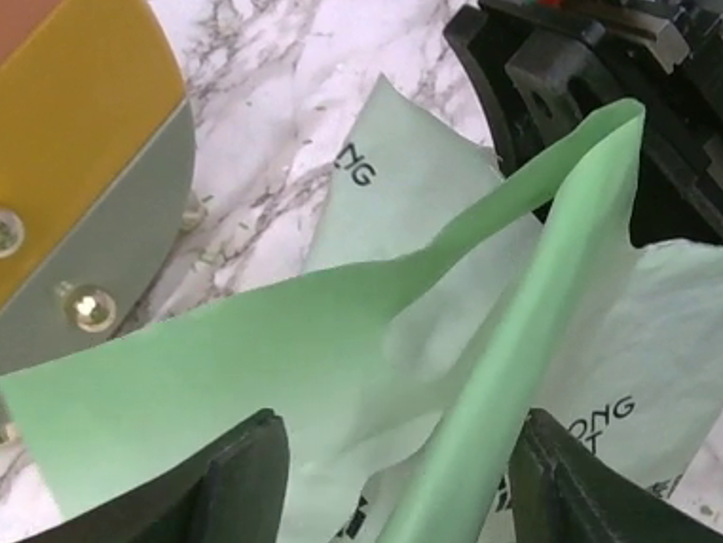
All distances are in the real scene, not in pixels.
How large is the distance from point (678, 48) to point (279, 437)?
11.0cm

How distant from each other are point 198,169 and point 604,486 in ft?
1.347

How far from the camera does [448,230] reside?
0.582 ft

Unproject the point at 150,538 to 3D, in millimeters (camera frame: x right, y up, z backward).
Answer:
(-23, -30, -83)

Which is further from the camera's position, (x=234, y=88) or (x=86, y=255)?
(x=234, y=88)

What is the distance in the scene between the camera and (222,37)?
1.693 feet

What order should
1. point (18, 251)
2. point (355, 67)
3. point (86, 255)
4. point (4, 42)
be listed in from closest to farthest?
point (4, 42)
point (18, 251)
point (86, 255)
point (355, 67)

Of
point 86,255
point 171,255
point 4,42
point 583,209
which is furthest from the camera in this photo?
point 171,255

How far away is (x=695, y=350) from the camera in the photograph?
18.8 centimetres

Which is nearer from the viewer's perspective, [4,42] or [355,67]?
[4,42]

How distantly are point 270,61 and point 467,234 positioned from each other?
36.1 centimetres

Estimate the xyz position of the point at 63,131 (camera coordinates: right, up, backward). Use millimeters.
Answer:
(-122, 57, -323)

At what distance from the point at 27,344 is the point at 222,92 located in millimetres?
211

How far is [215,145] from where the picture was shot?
1.573ft

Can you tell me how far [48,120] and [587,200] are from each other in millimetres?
243

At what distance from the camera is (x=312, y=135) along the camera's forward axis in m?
0.471

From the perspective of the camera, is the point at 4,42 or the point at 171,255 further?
the point at 171,255

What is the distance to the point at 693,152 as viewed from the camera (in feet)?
0.554

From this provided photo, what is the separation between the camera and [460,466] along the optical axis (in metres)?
0.128

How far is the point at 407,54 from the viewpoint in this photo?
1.597ft

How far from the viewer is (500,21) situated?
7.61 inches

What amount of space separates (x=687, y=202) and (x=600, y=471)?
0.104m

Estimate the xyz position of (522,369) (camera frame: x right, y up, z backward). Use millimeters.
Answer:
(29, -18, -133)
